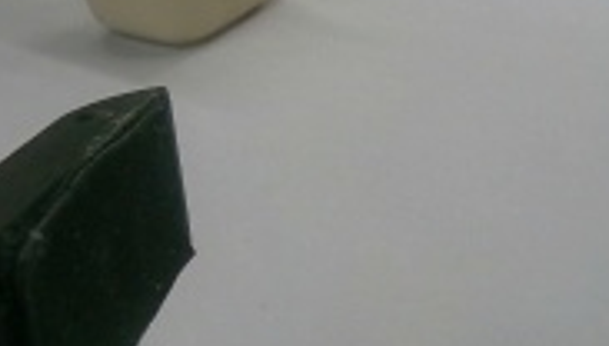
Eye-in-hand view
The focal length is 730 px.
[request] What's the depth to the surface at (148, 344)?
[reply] approx. 9.0 inches
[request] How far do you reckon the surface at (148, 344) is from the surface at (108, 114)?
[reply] approx. 5.9 inches
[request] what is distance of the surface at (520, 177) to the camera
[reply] approx. 9.7 inches
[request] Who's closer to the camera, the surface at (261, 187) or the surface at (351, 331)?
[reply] the surface at (351, 331)
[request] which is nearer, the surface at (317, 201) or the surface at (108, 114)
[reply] the surface at (108, 114)
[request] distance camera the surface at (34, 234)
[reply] approx. 2.7 inches
